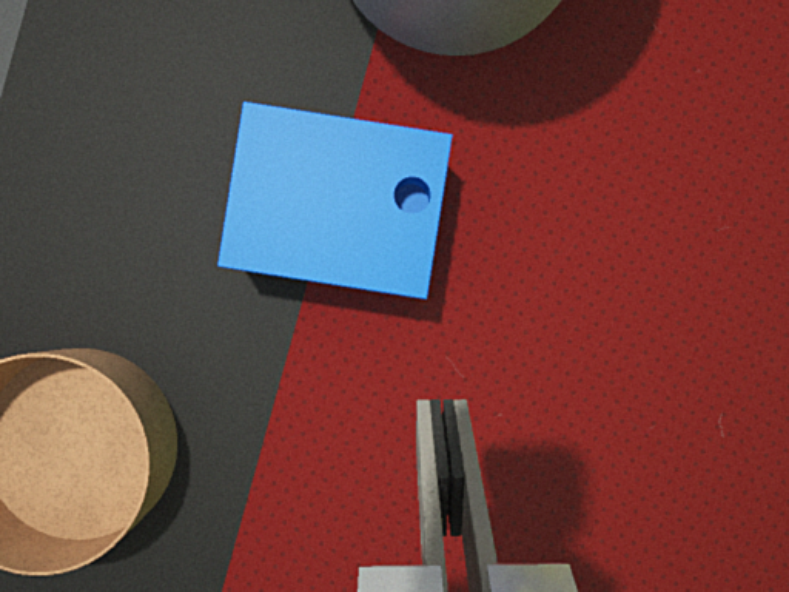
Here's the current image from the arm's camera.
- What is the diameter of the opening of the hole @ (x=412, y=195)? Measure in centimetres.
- 2 centimetres
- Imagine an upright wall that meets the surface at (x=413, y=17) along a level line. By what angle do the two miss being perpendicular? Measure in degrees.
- 84°
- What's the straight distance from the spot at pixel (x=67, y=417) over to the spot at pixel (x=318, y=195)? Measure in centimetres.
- 20 centimetres
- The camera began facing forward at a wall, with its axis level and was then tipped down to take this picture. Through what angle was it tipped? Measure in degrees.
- 90°
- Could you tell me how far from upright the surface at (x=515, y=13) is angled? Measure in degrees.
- 5°
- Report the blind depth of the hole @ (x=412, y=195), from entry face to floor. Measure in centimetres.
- 2 centimetres
